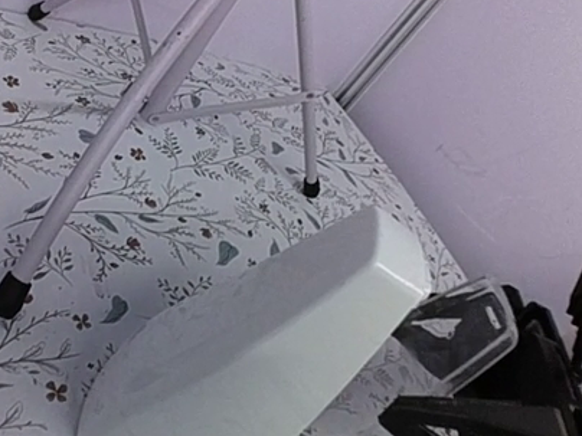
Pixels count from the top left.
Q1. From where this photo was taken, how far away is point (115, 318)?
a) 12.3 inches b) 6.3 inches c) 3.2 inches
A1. a

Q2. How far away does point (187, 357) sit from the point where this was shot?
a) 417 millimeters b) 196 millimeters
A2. b

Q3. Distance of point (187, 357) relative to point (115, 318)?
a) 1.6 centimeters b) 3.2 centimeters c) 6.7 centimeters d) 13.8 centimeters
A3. d

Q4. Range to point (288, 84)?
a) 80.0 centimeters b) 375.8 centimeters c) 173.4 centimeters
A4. a

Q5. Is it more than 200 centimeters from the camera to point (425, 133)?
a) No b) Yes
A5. a

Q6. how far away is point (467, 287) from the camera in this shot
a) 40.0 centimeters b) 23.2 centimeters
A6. b

